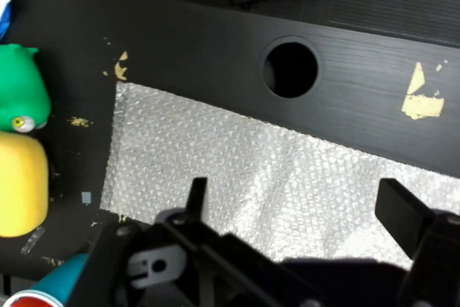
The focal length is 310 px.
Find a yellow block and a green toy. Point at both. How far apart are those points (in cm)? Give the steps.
Yellow block: pixel (9, 157), depth ≈ 42.3 cm
Green toy: pixel (3, 62), depth ≈ 41.6 cm
Offset in the image plane ≈ 12.6 cm
Depth offset = 42.3 - 41.6 = 0.7 cm
Straight-line distance = sqrt(offset in the image plane^2 + depth offset^2) = sqrt(12.6^2 + 0.7^2) = 12.6 cm
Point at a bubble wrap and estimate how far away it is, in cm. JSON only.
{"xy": [293, 182], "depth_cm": 45.6}
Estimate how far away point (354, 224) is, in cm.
46.7
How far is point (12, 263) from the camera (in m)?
0.568
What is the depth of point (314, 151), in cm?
44.2
